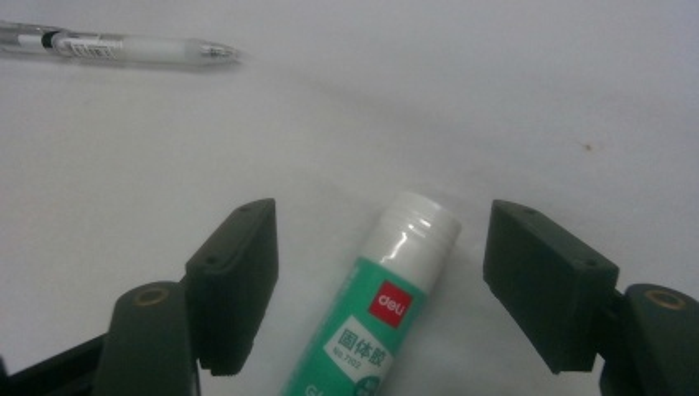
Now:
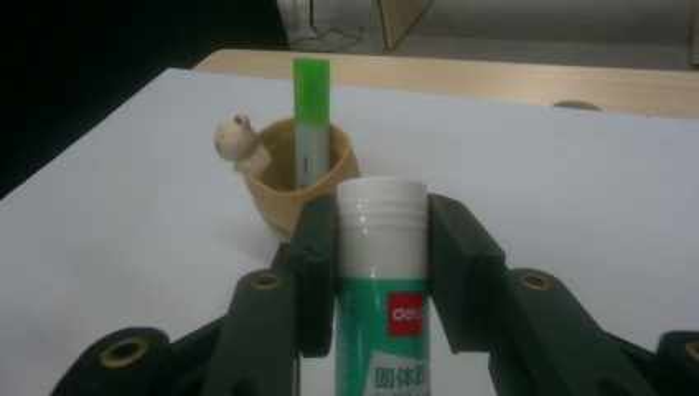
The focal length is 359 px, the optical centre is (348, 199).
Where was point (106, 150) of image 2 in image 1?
out of view
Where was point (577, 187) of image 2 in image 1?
out of view
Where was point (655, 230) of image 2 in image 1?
out of view
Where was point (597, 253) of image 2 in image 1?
out of view
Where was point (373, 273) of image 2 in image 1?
moved
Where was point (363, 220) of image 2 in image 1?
moved
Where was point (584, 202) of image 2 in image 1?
out of view
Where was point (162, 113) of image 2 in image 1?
out of view
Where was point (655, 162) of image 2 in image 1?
out of view
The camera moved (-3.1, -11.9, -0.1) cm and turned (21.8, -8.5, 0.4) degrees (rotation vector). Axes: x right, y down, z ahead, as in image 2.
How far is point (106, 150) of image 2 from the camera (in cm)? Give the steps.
Same point in image 1: out of view, so can't triangulate
Depth by eye ≈ 43.0 cm
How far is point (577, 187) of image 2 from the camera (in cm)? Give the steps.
Same point in image 1: out of view, so can't triangulate
Depth by eye ≈ 25.4 cm
